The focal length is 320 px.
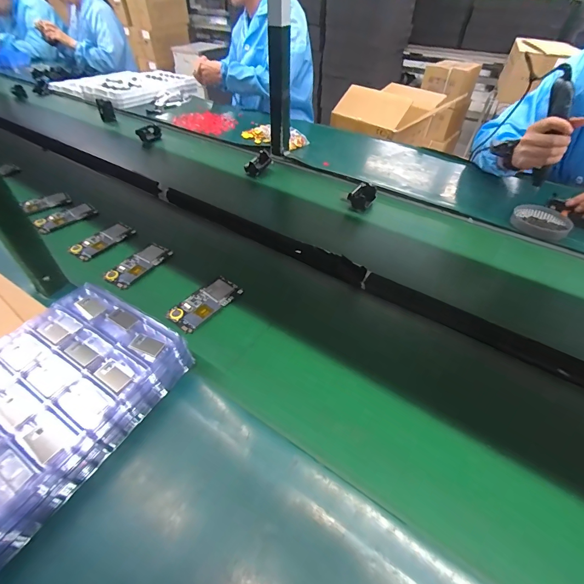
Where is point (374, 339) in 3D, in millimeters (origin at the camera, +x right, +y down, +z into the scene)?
(162, 94, 639)

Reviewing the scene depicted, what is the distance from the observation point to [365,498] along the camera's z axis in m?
0.348

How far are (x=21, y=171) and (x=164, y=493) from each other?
40.42 inches

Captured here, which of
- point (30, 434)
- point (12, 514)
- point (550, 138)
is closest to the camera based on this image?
point (12, 514)

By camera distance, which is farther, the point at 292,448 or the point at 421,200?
the point at 421,200

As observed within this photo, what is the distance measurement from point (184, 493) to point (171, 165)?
998 millimetres

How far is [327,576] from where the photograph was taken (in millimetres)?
314

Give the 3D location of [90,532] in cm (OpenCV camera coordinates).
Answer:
(-20.9, 24.8, 33.6)

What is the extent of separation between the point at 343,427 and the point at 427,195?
637 mm

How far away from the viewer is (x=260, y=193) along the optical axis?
1080 mm

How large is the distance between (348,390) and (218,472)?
0.663 ft

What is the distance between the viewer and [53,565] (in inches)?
12.53

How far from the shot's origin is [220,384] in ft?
1.484

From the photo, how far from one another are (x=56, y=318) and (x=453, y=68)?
2.638 metres

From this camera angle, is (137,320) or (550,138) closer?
(137,320)

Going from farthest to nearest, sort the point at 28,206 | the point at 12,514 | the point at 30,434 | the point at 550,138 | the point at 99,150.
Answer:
the point at 99,150, the point at 28,206, the point at 550,138, the point at 30,434, the point at 12,514

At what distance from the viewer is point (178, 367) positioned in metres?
0.440

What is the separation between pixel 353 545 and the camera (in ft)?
1.069

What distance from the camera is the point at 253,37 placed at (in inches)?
48.32

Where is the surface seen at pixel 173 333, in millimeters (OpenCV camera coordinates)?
(-152, 53, 419)

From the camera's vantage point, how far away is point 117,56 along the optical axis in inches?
63.79

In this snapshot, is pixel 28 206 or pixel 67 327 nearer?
pixel 67 327

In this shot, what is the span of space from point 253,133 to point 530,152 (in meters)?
0.758
